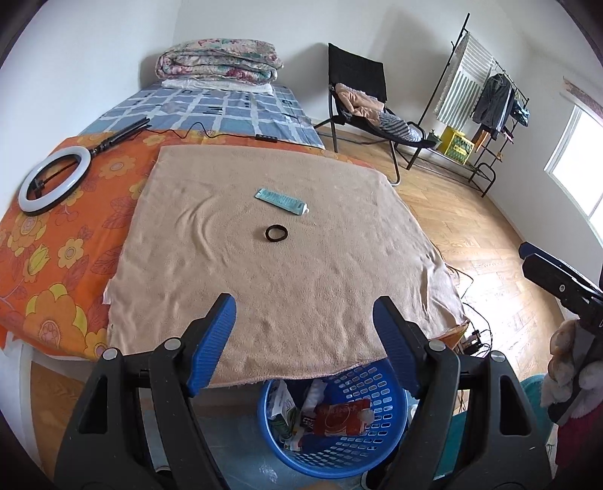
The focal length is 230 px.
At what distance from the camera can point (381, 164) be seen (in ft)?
5.339

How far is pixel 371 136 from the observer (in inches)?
76.28

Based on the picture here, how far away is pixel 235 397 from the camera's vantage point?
1.037 feet

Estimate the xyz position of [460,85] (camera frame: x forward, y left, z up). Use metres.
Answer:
(1.291, -1.327, 1.278)

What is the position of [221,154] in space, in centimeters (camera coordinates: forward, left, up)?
(50.7, 19.3, 19.8)

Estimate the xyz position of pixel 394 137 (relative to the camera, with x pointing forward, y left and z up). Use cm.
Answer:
(109.1, -49.1, 53.8)

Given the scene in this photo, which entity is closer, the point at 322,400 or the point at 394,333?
the point at 394,333

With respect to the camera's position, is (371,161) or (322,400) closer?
(322,400)

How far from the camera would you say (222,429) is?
29.8 centimetres

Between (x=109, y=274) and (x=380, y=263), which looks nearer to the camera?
(x=109, y=274)

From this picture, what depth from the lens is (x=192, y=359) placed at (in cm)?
6.7

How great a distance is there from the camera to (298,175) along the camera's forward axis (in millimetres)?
542

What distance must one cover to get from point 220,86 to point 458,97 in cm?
186.3

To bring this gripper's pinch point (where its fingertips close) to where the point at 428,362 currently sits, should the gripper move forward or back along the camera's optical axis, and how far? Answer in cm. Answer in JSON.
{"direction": "back", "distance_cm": 6.5}

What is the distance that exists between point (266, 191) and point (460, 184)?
2.524 meters

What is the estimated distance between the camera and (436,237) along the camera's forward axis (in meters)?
1.172

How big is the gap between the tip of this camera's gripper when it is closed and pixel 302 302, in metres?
0.199

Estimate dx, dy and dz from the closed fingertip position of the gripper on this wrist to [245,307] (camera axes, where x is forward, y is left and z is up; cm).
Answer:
(16.0, 7.5, -5.7)

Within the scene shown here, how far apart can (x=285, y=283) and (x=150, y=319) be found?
0.197 m

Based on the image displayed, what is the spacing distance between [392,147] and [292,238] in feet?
4.660

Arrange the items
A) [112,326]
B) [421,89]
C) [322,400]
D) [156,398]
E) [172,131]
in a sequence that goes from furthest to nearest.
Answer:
[421,89]
[172,131]
[322,400]
[112,326]
[156,398]

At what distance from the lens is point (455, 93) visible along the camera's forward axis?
1352 mm

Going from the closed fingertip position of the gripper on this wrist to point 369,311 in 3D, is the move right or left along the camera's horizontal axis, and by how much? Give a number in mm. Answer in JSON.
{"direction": "right", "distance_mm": 106}

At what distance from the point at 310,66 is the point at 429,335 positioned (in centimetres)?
188.5

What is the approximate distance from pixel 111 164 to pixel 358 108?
1.317 metres

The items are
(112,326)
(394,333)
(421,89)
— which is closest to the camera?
(394,333)

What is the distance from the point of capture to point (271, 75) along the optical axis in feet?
3.593
